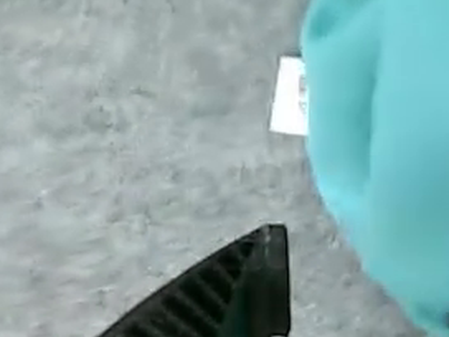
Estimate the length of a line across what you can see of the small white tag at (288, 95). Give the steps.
True size ≈ 1.6 cm
Endpoints: (288, 56), (288, 134)
Apparent size = 134 - 56 = 78 px
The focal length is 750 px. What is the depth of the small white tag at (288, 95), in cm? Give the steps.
Distance from the camera = focal length * true size / apparent size = 750 * 1.6 / 78 = 15.4 cm
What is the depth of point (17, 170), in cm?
15.4
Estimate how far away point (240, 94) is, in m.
0.149
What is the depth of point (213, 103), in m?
0.149
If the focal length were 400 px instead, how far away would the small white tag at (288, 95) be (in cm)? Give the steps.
Distance from the camera = focal length * true size / apparent size = 400 * 1.6 / 78 = 8.2 cm
